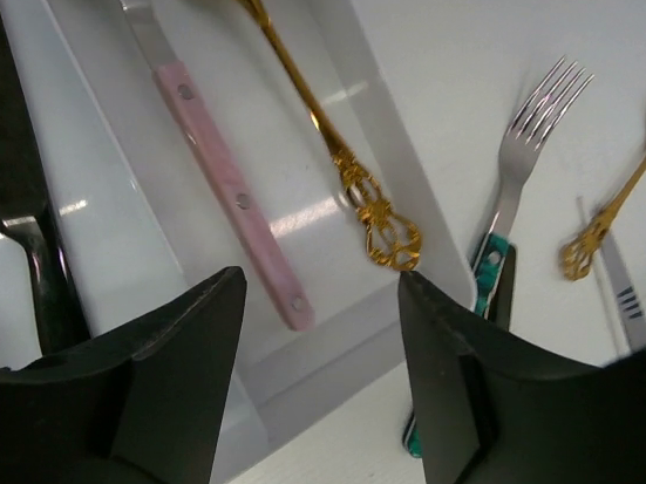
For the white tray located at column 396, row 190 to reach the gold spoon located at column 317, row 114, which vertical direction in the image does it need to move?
Up.

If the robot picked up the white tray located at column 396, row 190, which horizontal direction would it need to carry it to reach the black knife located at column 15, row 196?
Left.

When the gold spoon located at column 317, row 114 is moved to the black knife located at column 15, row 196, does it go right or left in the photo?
Left.

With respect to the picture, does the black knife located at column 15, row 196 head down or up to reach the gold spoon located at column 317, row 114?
Up.

